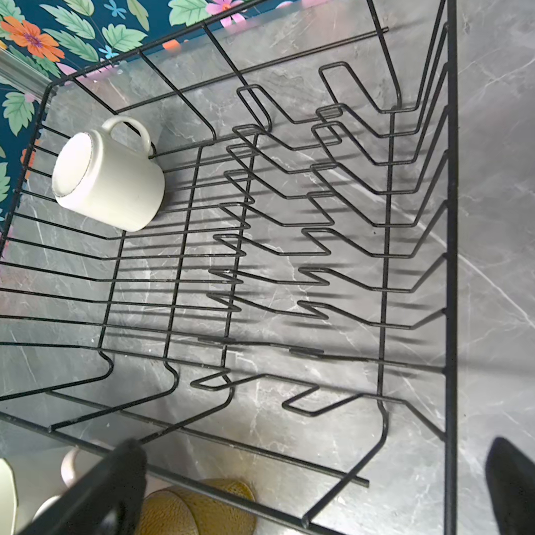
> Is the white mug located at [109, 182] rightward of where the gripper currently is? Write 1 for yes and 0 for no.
0
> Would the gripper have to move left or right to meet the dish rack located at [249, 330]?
From what I can see, left.
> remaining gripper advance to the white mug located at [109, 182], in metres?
0.285m ahead.
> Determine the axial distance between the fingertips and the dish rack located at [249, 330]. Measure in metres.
That'd be 0.212m.
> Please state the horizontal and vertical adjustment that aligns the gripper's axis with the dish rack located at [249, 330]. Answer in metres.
You'd move 0.056m left and 0.120m down.
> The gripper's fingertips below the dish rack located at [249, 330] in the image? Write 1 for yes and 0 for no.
1.
